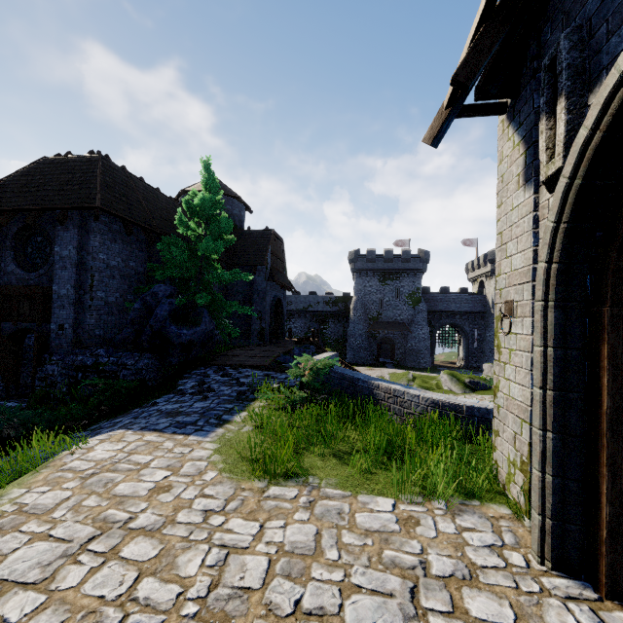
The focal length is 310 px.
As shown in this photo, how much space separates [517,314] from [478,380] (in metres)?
17.2

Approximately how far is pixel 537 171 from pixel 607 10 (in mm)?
1232

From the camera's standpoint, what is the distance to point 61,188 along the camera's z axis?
12.5m

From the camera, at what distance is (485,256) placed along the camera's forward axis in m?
46.4

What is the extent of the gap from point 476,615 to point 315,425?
3677mm

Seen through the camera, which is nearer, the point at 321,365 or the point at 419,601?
the point at 419,601

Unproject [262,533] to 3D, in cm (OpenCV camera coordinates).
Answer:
(-47, 213, 298)

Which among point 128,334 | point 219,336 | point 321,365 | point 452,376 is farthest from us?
point 219,336

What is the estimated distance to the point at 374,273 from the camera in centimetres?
4688

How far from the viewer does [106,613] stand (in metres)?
2.11

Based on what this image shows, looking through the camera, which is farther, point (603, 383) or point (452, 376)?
point (452, 376)

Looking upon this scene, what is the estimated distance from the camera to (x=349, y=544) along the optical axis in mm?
2830

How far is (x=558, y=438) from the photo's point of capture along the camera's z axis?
2.61m

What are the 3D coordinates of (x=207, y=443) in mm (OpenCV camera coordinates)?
(-1660, 2112, 4988)

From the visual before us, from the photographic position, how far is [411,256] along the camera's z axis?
45906mm

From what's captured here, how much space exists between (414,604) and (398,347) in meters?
45.8

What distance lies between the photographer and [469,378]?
1842 centimetres

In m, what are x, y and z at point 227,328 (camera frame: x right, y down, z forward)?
(-3.84, 0.78, 14.20)

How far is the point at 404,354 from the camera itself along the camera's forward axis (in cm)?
4600

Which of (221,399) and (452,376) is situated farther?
(452,376)

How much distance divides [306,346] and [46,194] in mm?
15459

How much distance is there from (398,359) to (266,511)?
45.1 metres

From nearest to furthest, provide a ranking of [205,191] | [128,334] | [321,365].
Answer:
[321,365] < [128,334] < [205,191]
